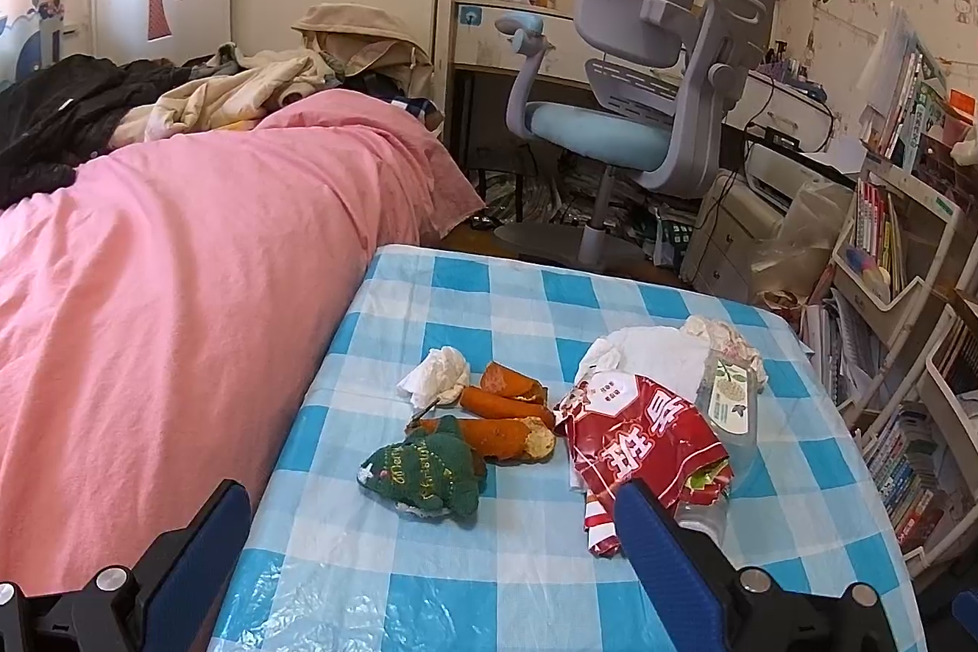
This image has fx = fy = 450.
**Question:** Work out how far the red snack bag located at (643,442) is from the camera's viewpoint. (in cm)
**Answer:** 24.7 centimetres

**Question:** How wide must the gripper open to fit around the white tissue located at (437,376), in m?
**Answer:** 0.037 metres

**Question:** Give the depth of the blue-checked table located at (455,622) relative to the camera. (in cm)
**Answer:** 19.6 centimetres

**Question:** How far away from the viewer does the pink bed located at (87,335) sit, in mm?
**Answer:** 257 millimetres

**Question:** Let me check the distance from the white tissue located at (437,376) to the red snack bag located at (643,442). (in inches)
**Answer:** 5.7 inches

